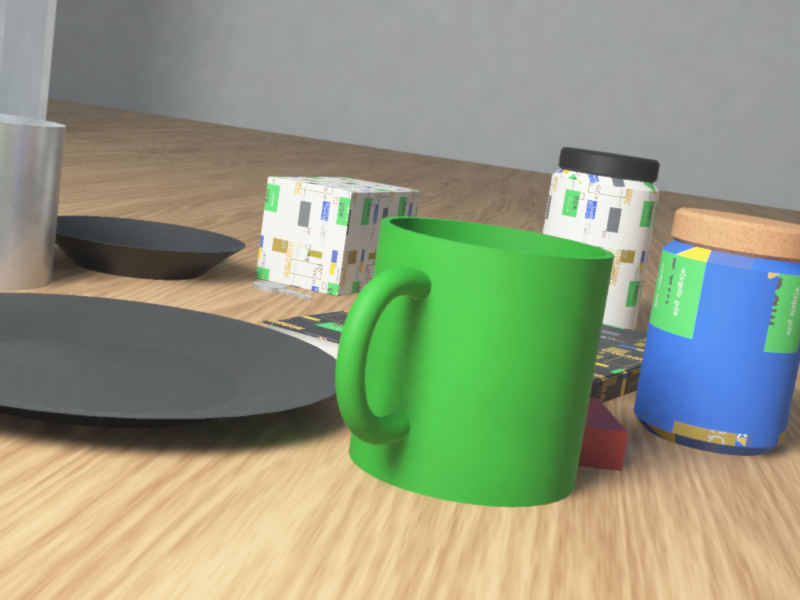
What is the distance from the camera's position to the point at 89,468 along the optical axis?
398 mm

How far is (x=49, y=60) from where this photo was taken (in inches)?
76.63

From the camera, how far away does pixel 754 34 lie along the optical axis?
10.675ft

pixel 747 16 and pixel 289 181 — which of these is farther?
pixel 747 16

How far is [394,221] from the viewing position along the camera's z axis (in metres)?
0.458

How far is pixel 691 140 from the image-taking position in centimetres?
331.8

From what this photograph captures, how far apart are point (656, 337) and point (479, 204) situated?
1.291 meters

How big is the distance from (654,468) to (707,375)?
0.186ft

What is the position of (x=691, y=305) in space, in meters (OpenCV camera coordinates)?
(0.131, 0.002, 0.530)

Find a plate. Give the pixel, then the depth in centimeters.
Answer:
(142,237), 85.7 centimeters

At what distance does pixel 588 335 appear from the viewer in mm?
425

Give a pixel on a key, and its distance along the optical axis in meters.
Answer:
(278, 288), 0.789 meters

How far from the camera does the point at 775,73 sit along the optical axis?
10.696 ft

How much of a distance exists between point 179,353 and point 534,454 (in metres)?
0.209

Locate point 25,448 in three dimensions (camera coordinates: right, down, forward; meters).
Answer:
(-0.130, 0.051, 0.408)

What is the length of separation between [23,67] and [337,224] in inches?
55.03

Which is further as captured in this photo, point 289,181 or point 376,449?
point 289,181

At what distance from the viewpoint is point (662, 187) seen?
131.82 inches

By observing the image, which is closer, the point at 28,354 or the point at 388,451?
the point at 388,451
